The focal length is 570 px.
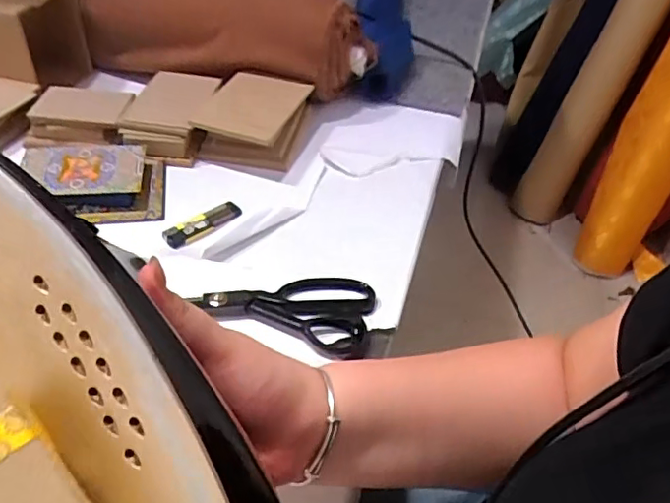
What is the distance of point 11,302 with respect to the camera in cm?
17.8

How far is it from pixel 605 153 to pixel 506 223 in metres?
0.369

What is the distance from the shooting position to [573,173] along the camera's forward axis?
1.811 meters

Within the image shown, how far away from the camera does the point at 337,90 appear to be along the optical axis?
73.7 cm

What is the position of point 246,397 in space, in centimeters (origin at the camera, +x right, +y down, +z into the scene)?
(-4.5, 7.4, 28.7)

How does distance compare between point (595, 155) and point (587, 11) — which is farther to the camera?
point (587, 11)

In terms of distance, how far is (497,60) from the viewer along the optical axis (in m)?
2.246

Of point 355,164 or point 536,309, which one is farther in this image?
point 536,309

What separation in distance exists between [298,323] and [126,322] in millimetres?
304

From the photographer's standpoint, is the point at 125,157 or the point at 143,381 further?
the point at 125,157

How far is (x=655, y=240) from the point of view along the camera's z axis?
1676 mm

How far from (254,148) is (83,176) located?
184 millimetres

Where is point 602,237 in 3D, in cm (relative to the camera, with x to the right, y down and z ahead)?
(74.9, -3.8, 161.6)

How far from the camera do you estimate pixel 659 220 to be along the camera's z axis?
164.1 centimetres

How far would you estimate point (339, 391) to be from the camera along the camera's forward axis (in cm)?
32.5

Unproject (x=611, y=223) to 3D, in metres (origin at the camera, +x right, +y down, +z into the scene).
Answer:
(0.764, -0.075, 1.598)

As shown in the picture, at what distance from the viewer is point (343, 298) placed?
50.3 cm

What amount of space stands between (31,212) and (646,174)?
1.669m

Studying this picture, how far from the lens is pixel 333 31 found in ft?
2.248

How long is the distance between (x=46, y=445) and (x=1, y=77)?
0.634m

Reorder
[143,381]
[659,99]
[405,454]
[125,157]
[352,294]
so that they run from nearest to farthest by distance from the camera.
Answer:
[143,381] < [405,454] < [352,294] < [125,157] < [659,99]

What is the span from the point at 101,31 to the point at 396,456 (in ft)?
2.007

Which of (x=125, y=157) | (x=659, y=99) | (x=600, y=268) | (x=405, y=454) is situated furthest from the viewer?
(x=600, y=268)
